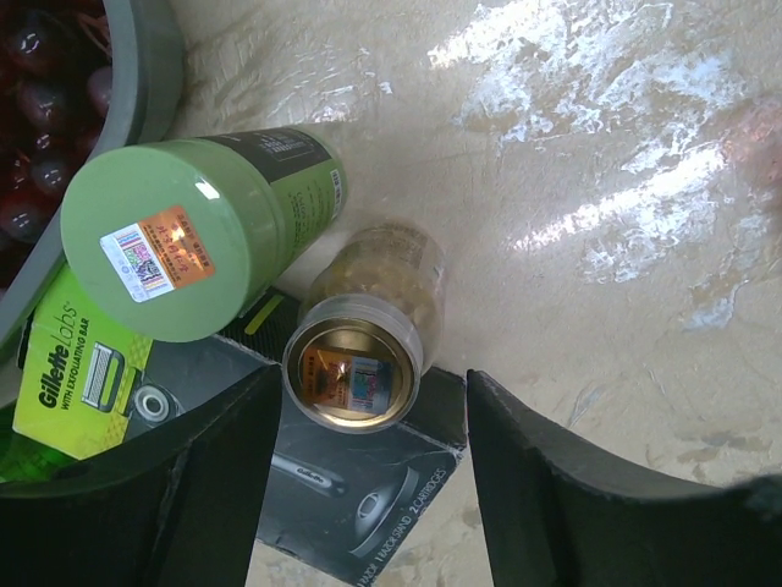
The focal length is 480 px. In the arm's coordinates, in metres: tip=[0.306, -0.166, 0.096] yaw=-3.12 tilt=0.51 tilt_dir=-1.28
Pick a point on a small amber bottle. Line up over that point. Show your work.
Small amber bottle: pixel (358, 355)
Where the gripper would land: (372, 376)
Offset right in the image ≈ -0.002 m
Offset up in the image ≈ 0.014 m
Image right, in the arm's axes = (cos(yaw), sin(yaw)) = (cos(-3.12), sin(-3.12)) = (-1.000, -0.022)
Image up, in the arm's axes = (-sin(yaw), cos(yaw)) = (0.022, -1.000)
Move = offset right × image right + offset up × image up = -0.002 × (-1.000, -0.022) + 0.014 × (0.022, -1.000) = (0.002, -0.014) m
Goal = tip + move = (0.306, -0.166) + (0.002, -0.014) = (0.308, -0.180) m
Length of the move = √(0.002² + (-0.014)²) = 0.014 m
Lined up before the move (within 0.02 m)? 0.014 < 0.02, so yes
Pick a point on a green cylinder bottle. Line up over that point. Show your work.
Green cylinder bottle: pixel (170, 239)
Where the gripper would land: (372, 376)
Offset right in the image ≈ -0.044 m
Offset up in the image ≈ 0.048 m
Image right, in the arm's axes = (cos(yaw), sin(yaw)) = (cos(-3.12), sin(-3.12)) = (-1.000, -0.022)
Image up, in the arm's axes = (-sin(yaw), cos(yaw)) = (0.022, -1.000)
Move = offset right × image right + offset up × image up = -0.044 × (-1.000, -0.022) + 0.048 × (0.022, -1.000) = (0.045, -0.047) m
Goal = tip + move = (0.306, -0.166) + (0.045, -0.047) = (0.351, -0.213) m
Length of the move = √(0.045² + (-0.047)²) = 0.065 m
Lined up before the move (within 0.02 m)? 0.065 ≥ 0.02, so no
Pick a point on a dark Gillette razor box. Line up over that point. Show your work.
Dark Gillette razor box: pixel (356, 489)
Where the gripper would land: (372, 376)
Offset right in the image ≈ -0.015 m
Offset up in the image ≈ -0.075 m
Image right, in the arm's axes = (cos(yaw), sin(yaw)) = (cos(-3.12), sin(-3.12)) = (-1.000, -0.022)
Image up, in the arm's axes = (-sin(yaw), cos(yaw)) = (0.022, -1.000)
Move = offset right × image right + offset up × image up = -0.015 × (-1.000, -0.022) + (-0.075) × (0.022, -1.000) = (0.013, 0.075) m
Goal = tip + move = (0.306, -0.166) + (0.013, 0.075) = (0.319, -0.091) m
Length of the move = √(0.013² + 0.075²) = 0.076 m
Lined up before the move (within 0.02 m)? 0.076 ≥ 0.02, so no
